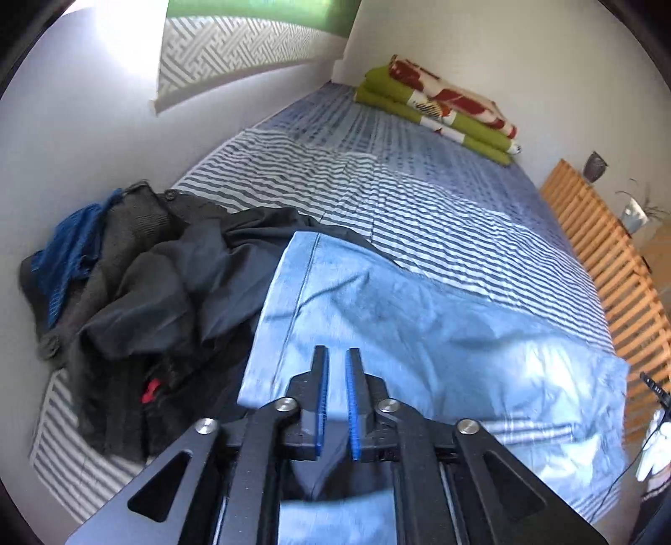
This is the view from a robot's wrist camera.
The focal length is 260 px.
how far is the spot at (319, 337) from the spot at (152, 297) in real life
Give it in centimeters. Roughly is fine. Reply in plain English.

A straight line from the spot at (152, 297) to the spot at (319, 337) would be 16 cm long.

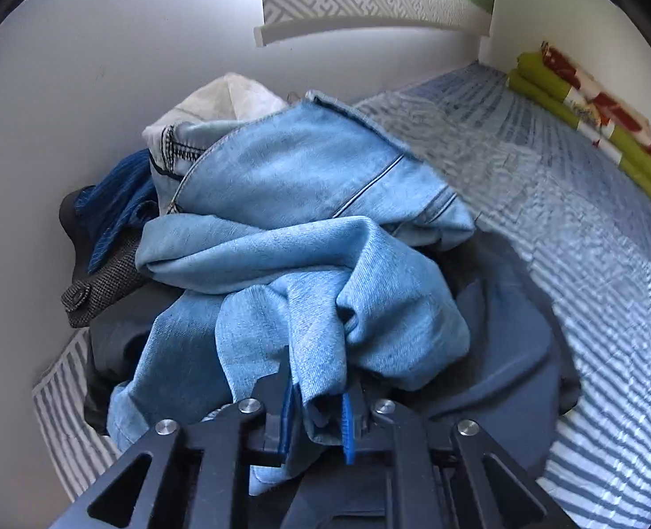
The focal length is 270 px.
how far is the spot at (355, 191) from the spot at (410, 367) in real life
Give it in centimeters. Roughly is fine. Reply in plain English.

A straight line from the spot at (410, 367) to the spot at (355, 191) would be 8 cm long.

